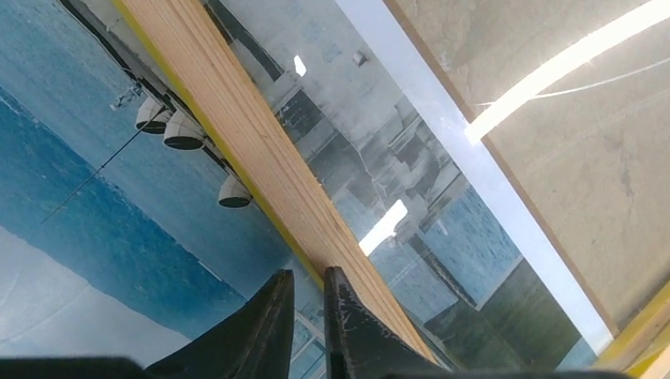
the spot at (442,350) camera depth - 20 centimetres.
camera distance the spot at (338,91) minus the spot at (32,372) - 13 centimetres.
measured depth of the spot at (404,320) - 18 centimetres.
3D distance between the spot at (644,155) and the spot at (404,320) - 16 centimetres.
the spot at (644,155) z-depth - 24 centimetres.
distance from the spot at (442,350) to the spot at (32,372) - 19 centimetres.
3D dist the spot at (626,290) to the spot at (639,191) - 6 centimetres.
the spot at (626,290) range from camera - 25 centimetres.
